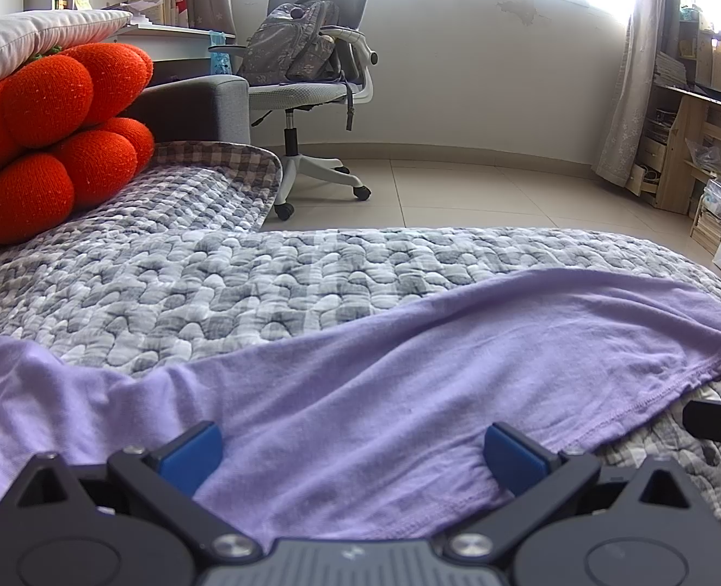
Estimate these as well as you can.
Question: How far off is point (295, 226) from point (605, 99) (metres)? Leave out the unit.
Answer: 1.91

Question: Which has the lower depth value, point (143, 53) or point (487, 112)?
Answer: point (143, 53)

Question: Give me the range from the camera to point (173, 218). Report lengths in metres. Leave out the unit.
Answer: 0.44

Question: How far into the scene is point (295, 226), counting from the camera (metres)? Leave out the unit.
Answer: 1.33

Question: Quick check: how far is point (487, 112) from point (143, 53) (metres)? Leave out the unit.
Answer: 1.85

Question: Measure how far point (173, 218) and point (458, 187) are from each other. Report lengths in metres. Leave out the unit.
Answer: 1.47

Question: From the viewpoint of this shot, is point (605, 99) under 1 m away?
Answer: no

